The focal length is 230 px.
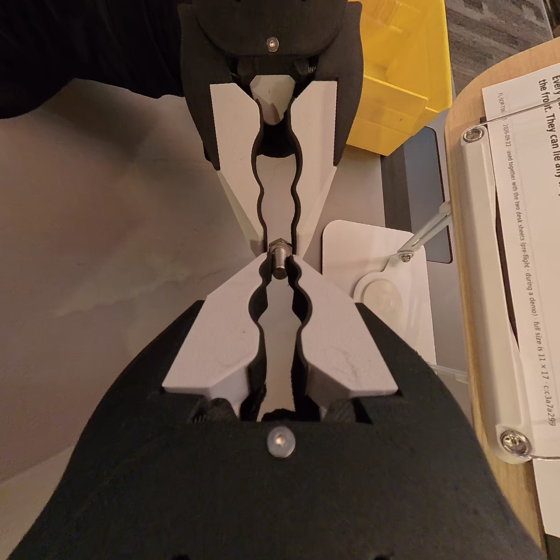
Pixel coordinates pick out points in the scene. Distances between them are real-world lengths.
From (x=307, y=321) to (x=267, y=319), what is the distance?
0.199 meters

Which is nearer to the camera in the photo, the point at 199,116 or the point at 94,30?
the point at 199,116

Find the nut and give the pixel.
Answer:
(280, 243)

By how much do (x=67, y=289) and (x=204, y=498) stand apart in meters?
0.281

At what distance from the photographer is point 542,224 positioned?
146 mm

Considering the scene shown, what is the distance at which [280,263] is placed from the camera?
13.7 centimetres

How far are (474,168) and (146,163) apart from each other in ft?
1.065

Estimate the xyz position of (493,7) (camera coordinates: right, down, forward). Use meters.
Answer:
(1.794, -2.285, 1.970)

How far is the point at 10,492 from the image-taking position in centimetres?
19.6

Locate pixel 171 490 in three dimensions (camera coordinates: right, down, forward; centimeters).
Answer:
(-2.0, 3.8, 4.3)

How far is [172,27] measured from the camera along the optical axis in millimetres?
172

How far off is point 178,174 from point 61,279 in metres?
0.169

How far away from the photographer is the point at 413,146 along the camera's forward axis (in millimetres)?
405

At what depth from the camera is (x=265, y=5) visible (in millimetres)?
110

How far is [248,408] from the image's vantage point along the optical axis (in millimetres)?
255

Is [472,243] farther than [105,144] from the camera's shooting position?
No

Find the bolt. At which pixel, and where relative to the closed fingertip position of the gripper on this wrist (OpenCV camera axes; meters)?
(279, 262), offset (-0.001, 0.004, -0.015)

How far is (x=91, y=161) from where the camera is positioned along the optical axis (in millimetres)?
268

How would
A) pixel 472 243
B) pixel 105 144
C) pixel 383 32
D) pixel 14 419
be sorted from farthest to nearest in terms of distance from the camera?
pixel 383 32 > pixel 105 144 > pixel 14 419 > pixel 472 243
